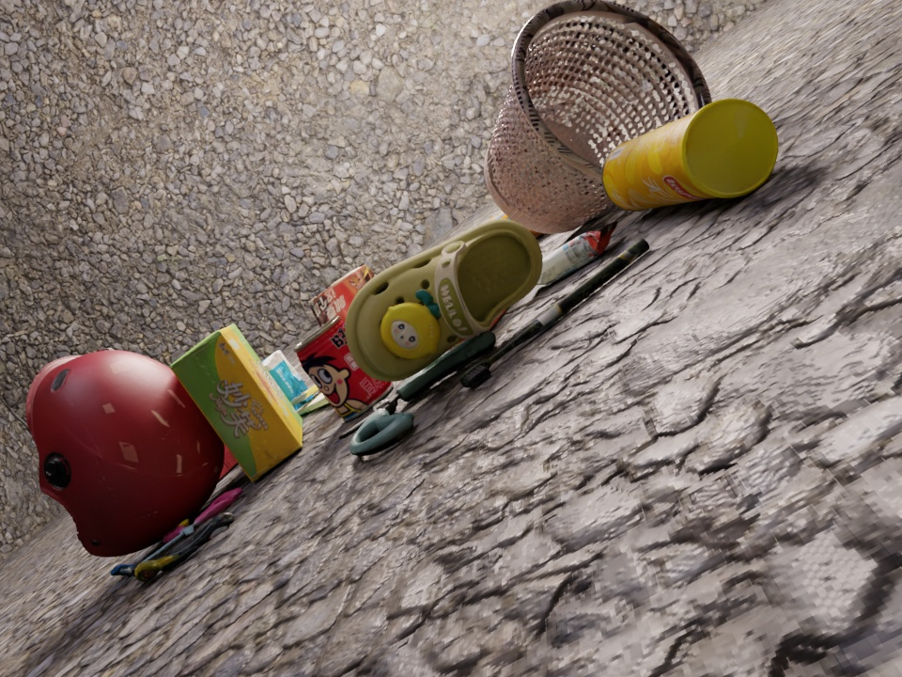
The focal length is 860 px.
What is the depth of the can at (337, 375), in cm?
89.6
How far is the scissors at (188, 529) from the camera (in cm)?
88.5
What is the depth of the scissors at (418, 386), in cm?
73.7
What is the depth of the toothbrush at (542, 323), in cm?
66.9
